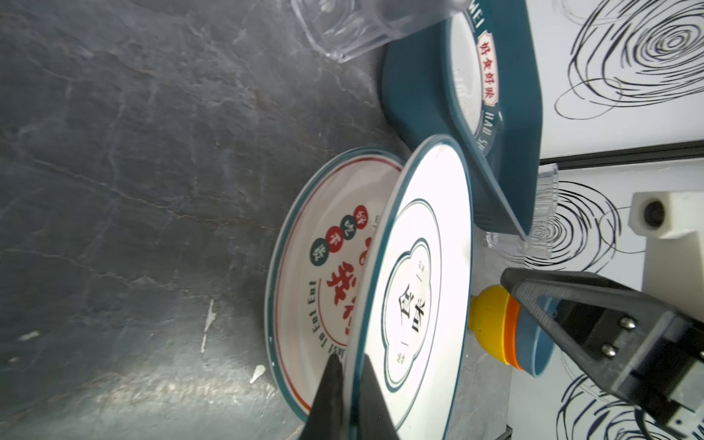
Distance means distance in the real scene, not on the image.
direct distance the spot at pixel column 579, row 313–the spot at pixel column 603, row 303 - 0.9 inches
the spot at pixel column 629, row 151 compared to the spot at pixel column 579, row 313, nearer - The spot at pixel column 579, row 313
estimated depth of the spot at pixel column 206, row 194 - 5.0 inches
the spot at pixel column 175, row 333 z distance from camera - 4.7 inches
distance from the spot at pixel column 206, row 194 to the spot at pixel column 474, row 80 - 13.7 inches
range to the spot at pixel column 474, row 80 - 12.7 inches
